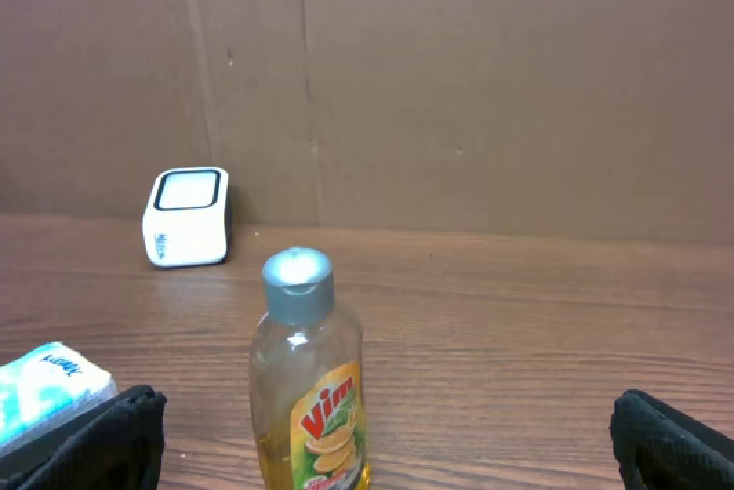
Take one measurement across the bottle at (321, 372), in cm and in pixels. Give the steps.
True size ≈ 5.3 cm
Edges: (250, 376), (360, 370)
Size in pixels = √((360 - 250)² + (376 - 370)²) = 110 px
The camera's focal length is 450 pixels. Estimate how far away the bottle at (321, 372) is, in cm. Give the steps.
Depth = focal length × true size / size in pixels = 450 × 5.3 / 110 = 21.7 cm
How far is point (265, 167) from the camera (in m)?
0.621
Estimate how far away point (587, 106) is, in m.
0.536
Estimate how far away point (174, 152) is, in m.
0.627
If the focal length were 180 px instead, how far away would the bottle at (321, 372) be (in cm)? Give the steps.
Depth = focal length × true size / size in pixels = 180 × 5.3 / 110 = 8.7 cm
